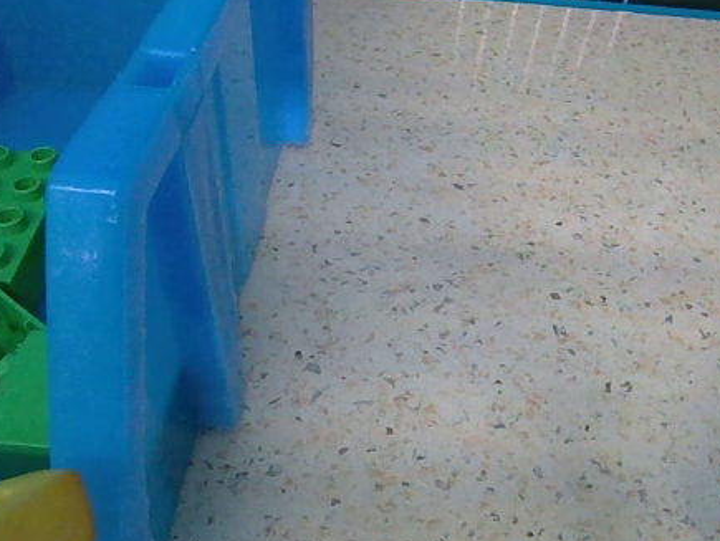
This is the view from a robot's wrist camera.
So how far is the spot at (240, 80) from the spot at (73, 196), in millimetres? That's roughly 99 millimetres.
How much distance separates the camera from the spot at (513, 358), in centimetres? Its depth is about 21.1 centimetres.
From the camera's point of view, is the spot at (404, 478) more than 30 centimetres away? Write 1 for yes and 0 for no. 0
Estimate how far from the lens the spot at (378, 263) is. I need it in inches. Depth: 9.4 inches.
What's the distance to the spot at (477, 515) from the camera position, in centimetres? The camera is 17.5 centimetres from the spot at (477, 515).
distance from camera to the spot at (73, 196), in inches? Depth: 3.6 inches.
